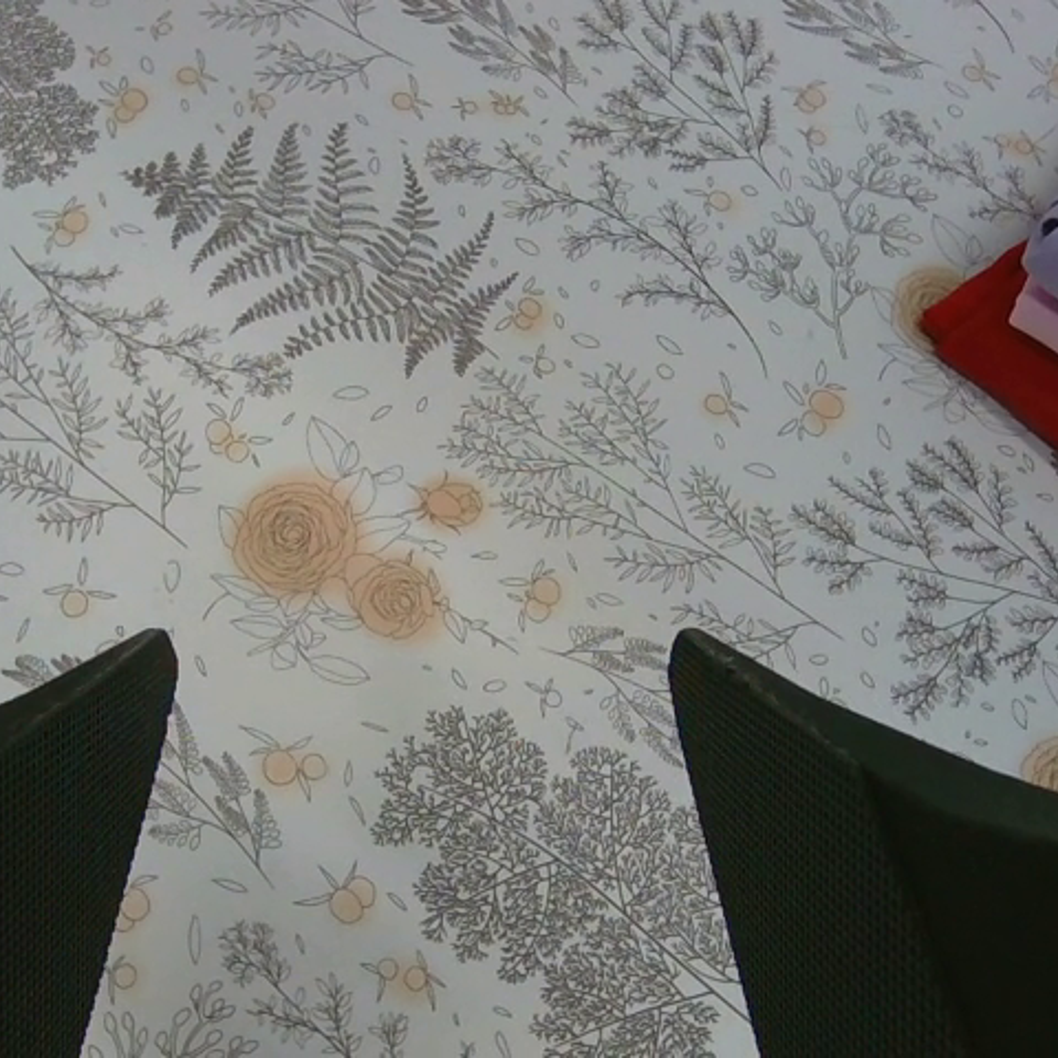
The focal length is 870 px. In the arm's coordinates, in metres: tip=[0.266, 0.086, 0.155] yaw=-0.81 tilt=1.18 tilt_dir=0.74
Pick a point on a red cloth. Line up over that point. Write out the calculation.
Red cloth: at (1037, 386)
Where the gripper would land: (405, 726)
Gap right in the picture ≈ 0.226 m
Gap up in the picture ≈ 0.118 m
Picture right, in the arm's axes = (cos(yaw), sin(yaw)) = (cos(-0.81), sin(-0.81)) = (0.689, -0.724)
Picture up, in the arm's axes = (-sin(yaw), cos(yaw)) = (0.724, 0.689)
Move = gap right × picture right + gap up × picture up = 0.226 × (0.689, -0.724) + 0.118 × (0.724, 0.689) = (0.241, -0.082) m
Goal = tip + move = (0.266, 0.086) + (0.241, -0.082) = (0.507, 0.004) m
Distance to move = √(0.241² + (-0.082)²) = 0.255 m
Lined up already (within 0.02 m)? 0.255 ≥ 0.02, so no
